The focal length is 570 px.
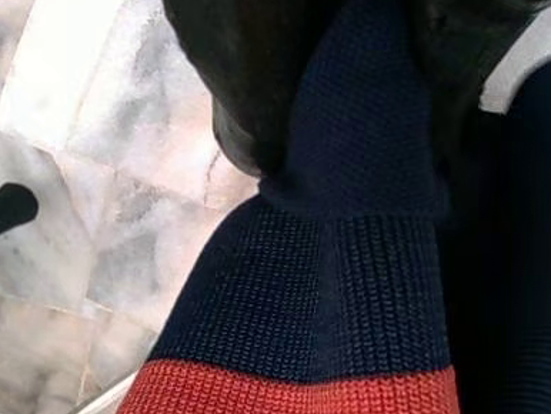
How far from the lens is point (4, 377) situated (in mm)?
1049

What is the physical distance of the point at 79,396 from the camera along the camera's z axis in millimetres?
1037

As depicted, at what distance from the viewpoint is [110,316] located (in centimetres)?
95.2

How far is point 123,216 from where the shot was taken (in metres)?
0.871

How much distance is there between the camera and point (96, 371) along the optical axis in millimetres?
1006

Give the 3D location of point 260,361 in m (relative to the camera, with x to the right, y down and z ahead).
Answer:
(-0.002, 0.020, 0.073)

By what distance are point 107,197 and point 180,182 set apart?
0.398ft

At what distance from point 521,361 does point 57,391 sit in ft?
3.642

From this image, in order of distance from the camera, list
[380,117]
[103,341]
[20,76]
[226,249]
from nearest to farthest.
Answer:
[380,117]
[226,249]
[20,76]
[103,341]

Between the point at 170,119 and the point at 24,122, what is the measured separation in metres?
0.226

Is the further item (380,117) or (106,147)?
(106,147)

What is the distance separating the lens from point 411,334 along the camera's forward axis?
6.1 centimetres

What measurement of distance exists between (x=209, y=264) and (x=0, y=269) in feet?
3.213

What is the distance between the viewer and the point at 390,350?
0.061 metres

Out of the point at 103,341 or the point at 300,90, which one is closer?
the point at 300,90

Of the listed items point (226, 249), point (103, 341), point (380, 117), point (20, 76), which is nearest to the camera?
point (380, 117)

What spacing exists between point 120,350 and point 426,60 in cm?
99.4

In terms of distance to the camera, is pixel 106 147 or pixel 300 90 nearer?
pixel 300 90

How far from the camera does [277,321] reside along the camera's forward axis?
2.96 inches

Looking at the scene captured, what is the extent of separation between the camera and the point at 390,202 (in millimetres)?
61

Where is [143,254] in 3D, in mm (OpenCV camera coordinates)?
(-205, 75, 891)

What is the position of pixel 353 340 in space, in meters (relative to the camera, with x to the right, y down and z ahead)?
(0.009, 0.015, 0.063)
